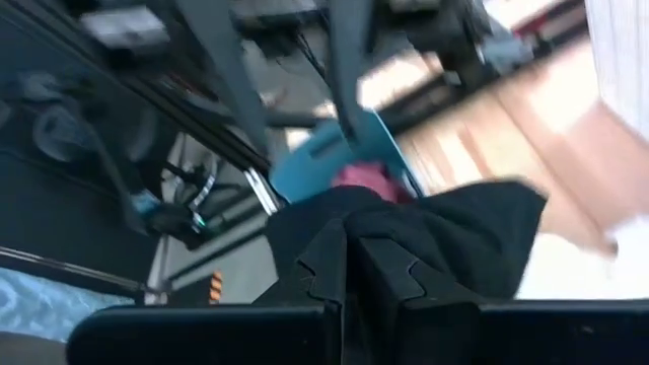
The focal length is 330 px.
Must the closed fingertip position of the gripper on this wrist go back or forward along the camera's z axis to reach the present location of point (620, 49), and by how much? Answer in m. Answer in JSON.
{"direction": "forward", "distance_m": 0.190}

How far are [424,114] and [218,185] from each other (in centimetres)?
208.8

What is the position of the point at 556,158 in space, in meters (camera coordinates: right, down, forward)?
(0.286, -0.030, 0.401)

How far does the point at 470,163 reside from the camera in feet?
1.52

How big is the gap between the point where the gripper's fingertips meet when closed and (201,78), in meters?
0.11

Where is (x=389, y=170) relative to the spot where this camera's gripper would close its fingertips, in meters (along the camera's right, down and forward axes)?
(0.076, -0.035, 0.323)

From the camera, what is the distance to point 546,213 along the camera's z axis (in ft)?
1.24

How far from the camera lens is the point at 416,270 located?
7.0 cm

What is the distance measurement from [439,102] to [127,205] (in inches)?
23.28

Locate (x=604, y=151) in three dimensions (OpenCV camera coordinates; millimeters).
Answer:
(324, -37, 375)

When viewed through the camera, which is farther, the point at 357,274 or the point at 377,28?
the point at 377,28

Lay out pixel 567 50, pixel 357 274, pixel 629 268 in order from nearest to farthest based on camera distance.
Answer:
1. pixel 357 274
2. pixel 629 268
3. pixel 567 50

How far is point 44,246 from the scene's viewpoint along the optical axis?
6.055 feet

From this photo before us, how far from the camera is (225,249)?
207.0 centimetres

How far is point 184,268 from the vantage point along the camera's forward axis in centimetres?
224.3

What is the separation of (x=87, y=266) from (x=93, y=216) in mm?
333

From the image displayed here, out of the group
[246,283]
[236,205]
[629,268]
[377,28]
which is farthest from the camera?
[246,283]

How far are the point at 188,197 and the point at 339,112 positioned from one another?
2548 millimetres

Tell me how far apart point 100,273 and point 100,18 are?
2413 millimetres

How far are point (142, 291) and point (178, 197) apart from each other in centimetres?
70.8

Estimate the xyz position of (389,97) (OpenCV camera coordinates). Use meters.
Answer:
(0.122, -0.157, 0.604)

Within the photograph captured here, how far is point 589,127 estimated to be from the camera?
0.40 metres

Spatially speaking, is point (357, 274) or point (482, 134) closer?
point (357, 274)

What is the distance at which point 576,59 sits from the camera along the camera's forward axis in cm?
44.6

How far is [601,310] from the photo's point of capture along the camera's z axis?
0.04 metres

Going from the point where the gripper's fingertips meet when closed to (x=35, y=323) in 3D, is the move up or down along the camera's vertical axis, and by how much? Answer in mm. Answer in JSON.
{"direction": "down", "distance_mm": 701}

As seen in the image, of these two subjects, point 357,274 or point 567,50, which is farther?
point 567,50
